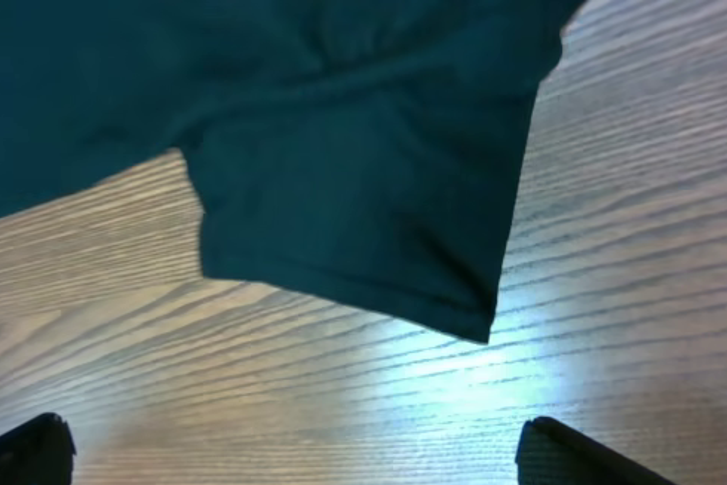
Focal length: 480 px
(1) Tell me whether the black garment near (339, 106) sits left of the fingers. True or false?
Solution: false
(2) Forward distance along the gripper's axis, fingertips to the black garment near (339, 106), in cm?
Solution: 16.2
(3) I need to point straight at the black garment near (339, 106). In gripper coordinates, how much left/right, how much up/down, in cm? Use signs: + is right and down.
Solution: 2.0, -4.6
